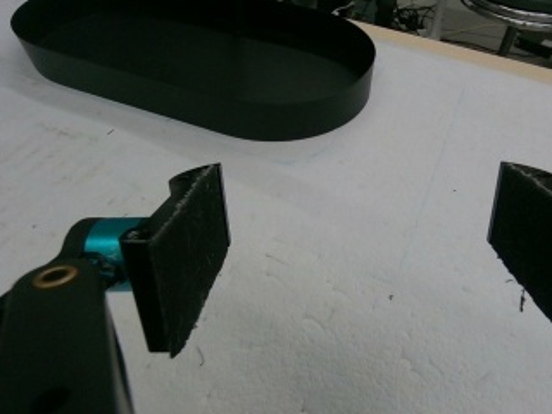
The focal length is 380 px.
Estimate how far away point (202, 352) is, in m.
0.16
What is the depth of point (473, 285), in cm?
18.7
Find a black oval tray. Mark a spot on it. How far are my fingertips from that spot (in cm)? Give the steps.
Where the fingertips would meet: pixel (358, 228), depth: about 11.2 cm
Black oval tray: pixel (252, 68), depth: about 31.7 cm
Ahead = object depth - fingertip depth = 31.7 - 11.2 = 20.5 cm
Right of the fingertips: about -7.3 cm
Down from the fingertips: about -12.4 cm
Total distance = sqrt(ahead^2 + right^2 + down^2) = sqrt(20.5^2 + (-7.3)^2 + (-12.4)^2) = 25.0 cm
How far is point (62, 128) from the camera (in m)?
0.25
